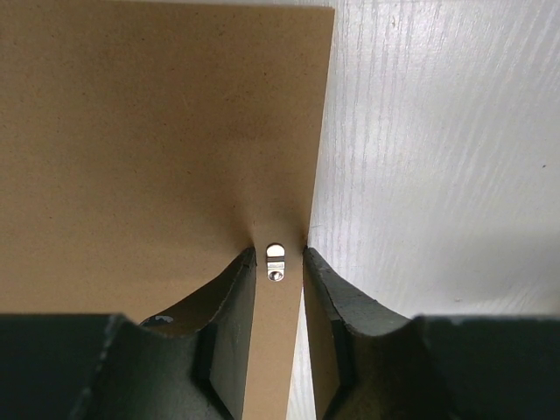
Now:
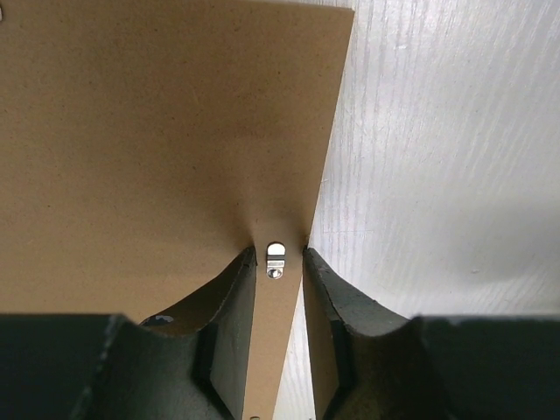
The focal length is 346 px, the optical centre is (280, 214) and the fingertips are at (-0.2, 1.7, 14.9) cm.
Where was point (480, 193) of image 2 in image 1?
[470, 211]
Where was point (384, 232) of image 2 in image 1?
[378, 247]
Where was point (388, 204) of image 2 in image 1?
[381, 215]
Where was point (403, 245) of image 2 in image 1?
[396, 260]
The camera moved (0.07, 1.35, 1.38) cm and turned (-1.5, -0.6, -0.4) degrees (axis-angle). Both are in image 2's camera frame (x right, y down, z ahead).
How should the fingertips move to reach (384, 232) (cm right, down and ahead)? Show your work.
Same point in image 1: (378, 247)
Lens distortion: small
Corrected for the turn = (378, 247) rotated by (1.5, 0.6, 0.4) degrees = (382, 239)
Disparity in y = 239 - 232 = 7 px, too small to triangulate
Estimated depth ≈ 14.8 cm
Right of the camera = (x - centre x) * depth / focal length = (384 - 280) * 14.8 / 346 = 4.4 cm
Down from the camera = (y - centre y) * depth / focal length = (232 - 214) * 14.8 / 346 = 0.8 cm
From the fingertips = (right, down, depth) - fingertips = (4.4, 0.8, 14.8) - (-0.2, 1.7, 14.9) = (4.6, -0.9, -0.1) cm
Between the fingers? maybe
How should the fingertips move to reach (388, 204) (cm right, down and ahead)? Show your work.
Same point in image 1: (381, 215)
Lens distortion: small
Corrected for the turn = (381, 215) rotated by (1.5, 0.6, 0.4) degrees = (385, 207)
Disparity in x = 385 - 388 = -3 px, too small to triangulate
Estimated depth ≈ 13.9 cm
Right of the camera = (x - centre x) * depth / focal length = (388 - 280) * 13.9 / 346 = 4.3 cm
Down from the camera = (y - centre y) * depth / focal length = (204 - 214) * 13.9 / 346 = -0.4 cm
From the fingertips = (right, down, depth) - fingertips = (4.3, -0.4, 13.9) - (-0.2, 1.7, 14.9) = (4.5, -2.1, -1.0) cm
Between the fingers? no
